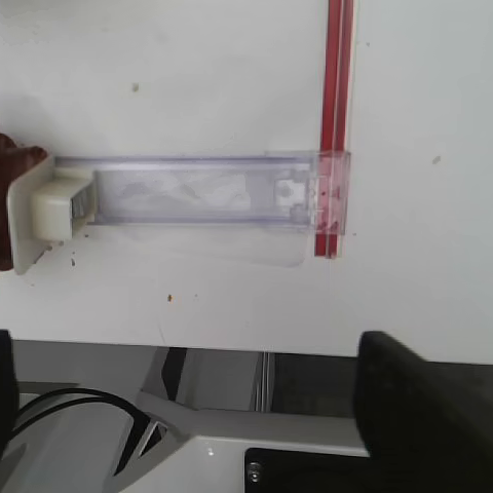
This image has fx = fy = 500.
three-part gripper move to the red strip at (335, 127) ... right by 6.6 cm, up by 3.5 cm and forward by 12.3 cm
